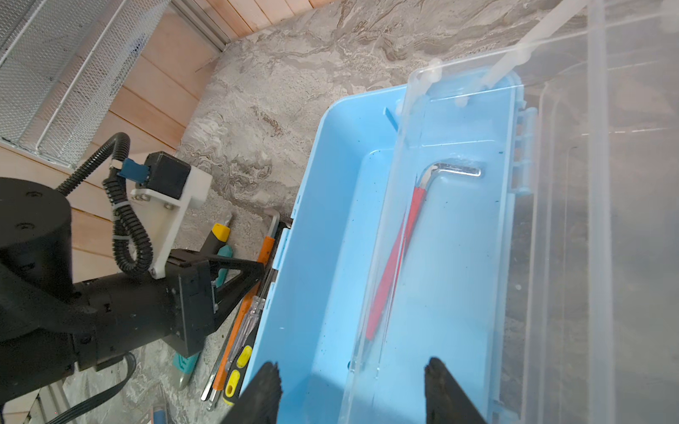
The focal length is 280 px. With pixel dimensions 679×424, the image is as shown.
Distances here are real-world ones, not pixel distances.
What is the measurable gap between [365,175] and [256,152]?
206mm

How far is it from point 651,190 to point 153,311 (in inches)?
13.71

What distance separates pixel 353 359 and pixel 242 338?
0.134 meters

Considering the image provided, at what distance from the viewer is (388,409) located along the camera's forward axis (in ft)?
0.680

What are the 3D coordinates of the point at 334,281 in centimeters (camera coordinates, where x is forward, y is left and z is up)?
(26.9, 0.5, -6.2)

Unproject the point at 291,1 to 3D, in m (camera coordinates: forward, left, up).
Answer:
(0.541, 0.091, 0.373)

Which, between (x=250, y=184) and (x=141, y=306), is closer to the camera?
(x=141, y=306)

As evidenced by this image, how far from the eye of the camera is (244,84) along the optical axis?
0.531 meters

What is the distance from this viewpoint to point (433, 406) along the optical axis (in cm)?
8.2

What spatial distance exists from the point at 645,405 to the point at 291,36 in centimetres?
57.6

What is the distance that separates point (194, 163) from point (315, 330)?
41.1cm

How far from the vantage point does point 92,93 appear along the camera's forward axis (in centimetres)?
46.5

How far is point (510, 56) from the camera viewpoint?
0.155 meters

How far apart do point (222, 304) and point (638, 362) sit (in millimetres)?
296

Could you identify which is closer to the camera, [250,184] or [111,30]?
[250,184]

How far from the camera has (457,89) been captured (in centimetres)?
18.5

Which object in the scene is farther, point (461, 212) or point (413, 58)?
point (413, 58)

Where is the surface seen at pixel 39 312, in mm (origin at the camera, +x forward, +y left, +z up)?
(158, 164, -52)

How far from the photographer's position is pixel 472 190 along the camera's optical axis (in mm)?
230

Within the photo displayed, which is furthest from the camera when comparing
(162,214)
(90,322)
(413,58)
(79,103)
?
(79,103)

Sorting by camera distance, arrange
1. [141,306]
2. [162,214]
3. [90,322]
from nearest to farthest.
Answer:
[90,322]
[141,306]
[162,214]

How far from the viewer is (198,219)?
0.451 metres

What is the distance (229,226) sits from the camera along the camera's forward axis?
0.401 m
